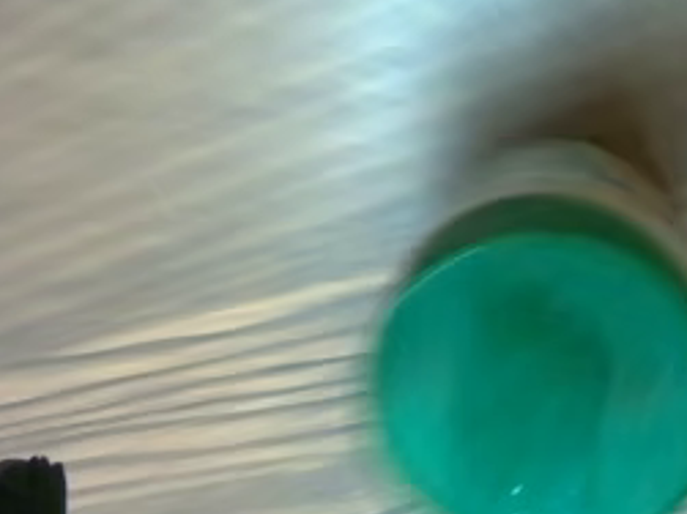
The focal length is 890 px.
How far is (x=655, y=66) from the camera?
0.207 m

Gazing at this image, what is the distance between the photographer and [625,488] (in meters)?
0.147

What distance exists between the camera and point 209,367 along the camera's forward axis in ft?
0.883

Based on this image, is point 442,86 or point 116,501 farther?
point 116,501

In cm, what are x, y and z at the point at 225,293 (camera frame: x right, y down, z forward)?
(-3.2, 1.0, 26.0)

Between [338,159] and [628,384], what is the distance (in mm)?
116

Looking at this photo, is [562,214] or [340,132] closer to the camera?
[562,214]

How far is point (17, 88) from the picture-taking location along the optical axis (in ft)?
0.838

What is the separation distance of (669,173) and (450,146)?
0.186 ft

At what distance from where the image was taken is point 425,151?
0.230 m

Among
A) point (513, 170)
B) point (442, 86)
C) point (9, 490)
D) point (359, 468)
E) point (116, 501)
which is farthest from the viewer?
point (116, 501)

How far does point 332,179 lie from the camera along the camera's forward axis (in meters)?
0.240

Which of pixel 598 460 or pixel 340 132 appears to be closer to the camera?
pixel 598 460

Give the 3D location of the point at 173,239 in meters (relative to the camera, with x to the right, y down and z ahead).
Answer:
(-0.046, -0.005, 0.258)

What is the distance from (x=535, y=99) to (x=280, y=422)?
4.74 inches

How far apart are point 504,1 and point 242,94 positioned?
73mm

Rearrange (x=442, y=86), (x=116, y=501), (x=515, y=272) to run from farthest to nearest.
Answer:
1. (x=116, y=501)
2. (x=442, y=86)
3. (x=515, y=272)

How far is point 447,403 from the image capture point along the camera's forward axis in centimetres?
15.2

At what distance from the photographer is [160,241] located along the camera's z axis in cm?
26.0

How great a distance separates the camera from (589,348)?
14.3 cm

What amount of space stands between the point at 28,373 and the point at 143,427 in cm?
3.8

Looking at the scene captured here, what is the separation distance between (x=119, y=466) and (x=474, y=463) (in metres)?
0.165

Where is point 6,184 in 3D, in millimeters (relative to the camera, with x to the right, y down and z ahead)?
(-93, -21, 266)
